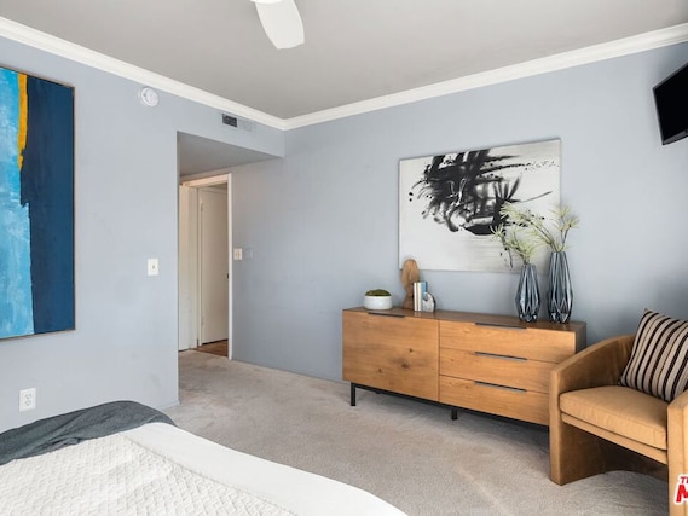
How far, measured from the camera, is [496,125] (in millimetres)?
3187

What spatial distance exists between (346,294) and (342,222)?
66 centimetres

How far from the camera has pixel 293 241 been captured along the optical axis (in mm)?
4346

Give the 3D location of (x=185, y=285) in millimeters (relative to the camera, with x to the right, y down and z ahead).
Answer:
(-2005, 352, 5497)

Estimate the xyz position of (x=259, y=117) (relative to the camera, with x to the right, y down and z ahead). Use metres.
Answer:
(-0.81, -1.34, 4.14)

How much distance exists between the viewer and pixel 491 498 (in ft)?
6.92

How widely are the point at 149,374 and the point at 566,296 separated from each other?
2950 millimetres

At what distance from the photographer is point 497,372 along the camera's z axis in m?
2.70

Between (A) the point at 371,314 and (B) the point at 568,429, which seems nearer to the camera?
(B) the point at 568,429

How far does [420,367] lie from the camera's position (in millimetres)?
3037

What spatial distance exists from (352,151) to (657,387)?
2.82 m

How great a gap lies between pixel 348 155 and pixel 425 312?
161cm

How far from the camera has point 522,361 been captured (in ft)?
8.57

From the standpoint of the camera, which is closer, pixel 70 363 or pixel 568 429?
pixel 568 429

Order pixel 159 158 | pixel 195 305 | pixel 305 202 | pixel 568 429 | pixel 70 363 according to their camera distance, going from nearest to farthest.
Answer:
1. pixel 568 429
2. pixel 70 363
3. pixel 159 158
4. pixel 305 202
5. pixel 195 305

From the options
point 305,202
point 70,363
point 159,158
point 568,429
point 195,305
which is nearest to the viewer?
point 568,429

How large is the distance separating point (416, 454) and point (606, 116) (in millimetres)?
2430

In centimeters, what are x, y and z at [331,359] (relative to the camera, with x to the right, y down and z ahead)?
(-11, 95, 407)

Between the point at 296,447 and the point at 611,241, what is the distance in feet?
7.78

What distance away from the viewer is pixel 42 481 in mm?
1123

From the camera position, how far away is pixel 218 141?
12.5ft

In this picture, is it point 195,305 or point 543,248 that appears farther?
point 195,305

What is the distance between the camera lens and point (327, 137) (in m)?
4.09
